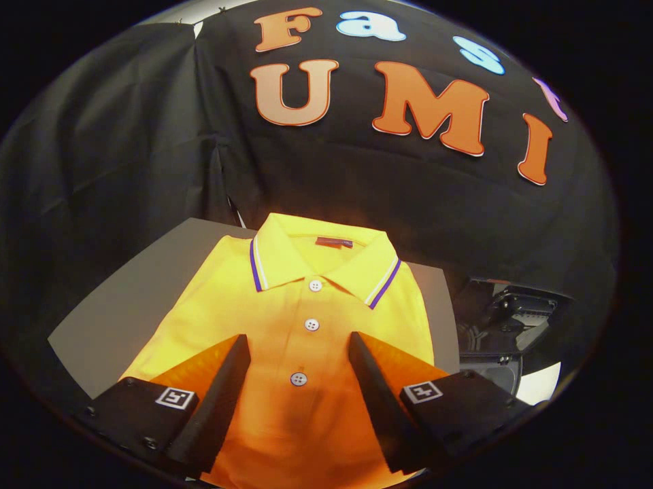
Q1. Using depth, how far is the black cloth wall at (x=127, y=149) from pixel (x=144, y=233)?
A1. 0.348 meters

Q2. From the camera, how far is pixel (x=144, y=233)?
A2. 0.559 meters

Q3. how far away is the black cloth wall at (x=127, y=149) from the camera in this shot
A3. 0.384 meters

Q4. Please estimate how far pixel (x=368, y=159) lies from pixel (x=143, y=191).
A4. 0.766 meters

